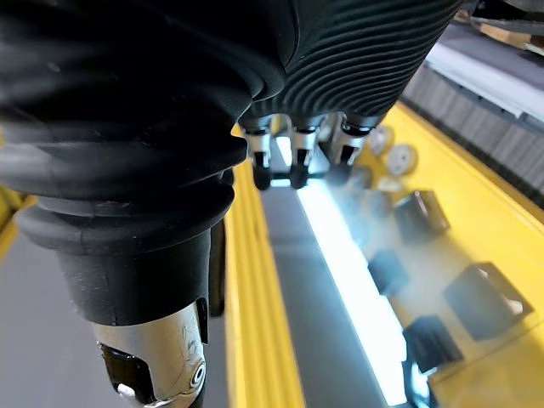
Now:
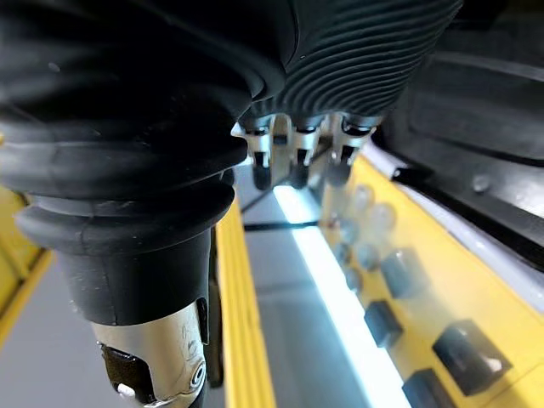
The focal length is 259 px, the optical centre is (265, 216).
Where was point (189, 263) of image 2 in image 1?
on the gripper
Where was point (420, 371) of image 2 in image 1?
[424, 317]
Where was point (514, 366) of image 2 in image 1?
[535, 311]
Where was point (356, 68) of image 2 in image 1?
on the gripper
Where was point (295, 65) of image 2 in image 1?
on the gripper
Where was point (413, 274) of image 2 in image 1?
[429, 220]
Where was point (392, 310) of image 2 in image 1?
[399, 259]
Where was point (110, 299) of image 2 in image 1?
on the gripper
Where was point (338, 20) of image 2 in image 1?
on the gripper
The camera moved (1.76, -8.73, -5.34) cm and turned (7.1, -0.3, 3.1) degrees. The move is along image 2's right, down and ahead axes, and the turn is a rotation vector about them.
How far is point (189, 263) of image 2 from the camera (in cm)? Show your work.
Match in image 1: it moves with the camera, so can't triangulate
Estimated depth ≈ 7.0 cm
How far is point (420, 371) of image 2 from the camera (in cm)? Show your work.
Match in image 1: (424, 317)
Lens distortion: small
Without the rotation = (424, 317) rotated by (-7.1, 0.3, -3.1) degrees = (441, 347)
Disparity in y = 347 - 371 = -24 px
Pixels from centre = 347 - 216 = 131 px
Depth = (focal length · move down - pixels from centre · move ahead) / disparity = (259 · (-8.73) - 131 · (-5.34)) / (-24) = (-2261.07 - (-699.54)) / (-24) = -1561.53 / (-24) = 65.1 cm
